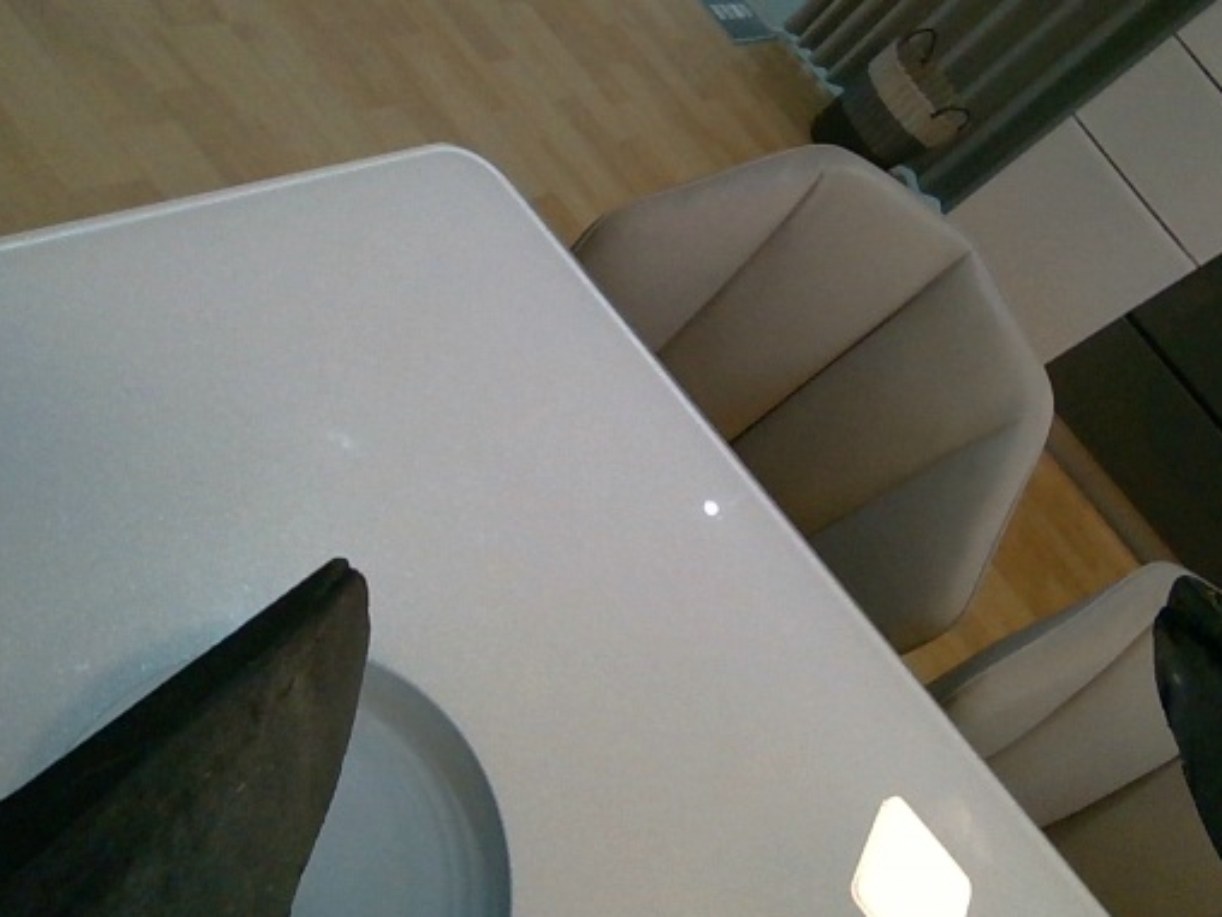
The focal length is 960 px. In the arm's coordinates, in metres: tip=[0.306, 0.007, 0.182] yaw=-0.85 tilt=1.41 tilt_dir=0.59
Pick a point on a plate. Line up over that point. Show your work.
Plate: at (419, 843)
Going straight down, the gripper lands: below the picture
Offset right in the picture ≈ 0.141 m
Offset up in the picture ≈ 0.125 m
Picture right, in the arm's axes = (cos(yaw), sin(yaw)) = (cos(-0.85), sin(-0.85)) = (0.660, -0.751)
Picture up, in the arm's axes = (-sin(yaw), cos(yaw)) = (0.751, 0.660)
Move = offset right × picture right + offset up × picture up = 0.141 × (0.660, -0.751) + 0.125 × (0.751, 0.660) = (0.187, -0.023) m
Target = tip + move = (0.306, 0.007) + (0.187, -0.023) = (0.493, -0.016) m
Length of the move = √(0.187² + (-0.023)²) = 0.188 m
Lined up to begin with (within 0.02 m)? 0.188 ≥ 0.02, so no
